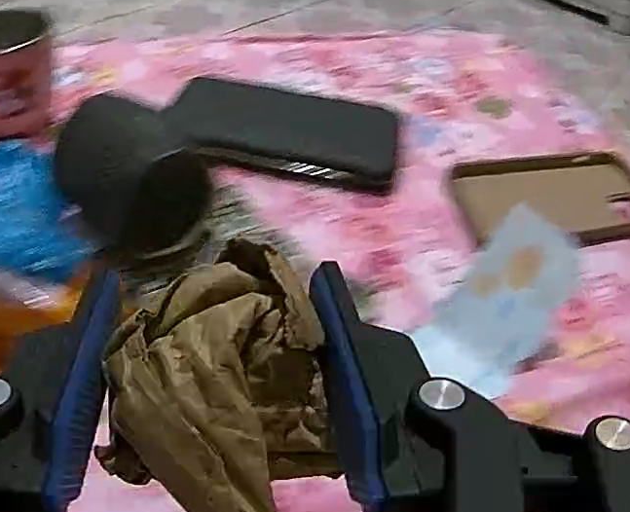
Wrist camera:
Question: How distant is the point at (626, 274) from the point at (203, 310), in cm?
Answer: Close to 30.3 cm.

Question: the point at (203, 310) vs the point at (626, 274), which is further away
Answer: Farther: the point at (626, 274)

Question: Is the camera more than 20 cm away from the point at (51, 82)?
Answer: yes

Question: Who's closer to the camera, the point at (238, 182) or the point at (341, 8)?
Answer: It looks like the point at (238, 182) is nearer.

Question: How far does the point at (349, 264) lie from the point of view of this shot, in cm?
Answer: Roughly 31.6 cm.

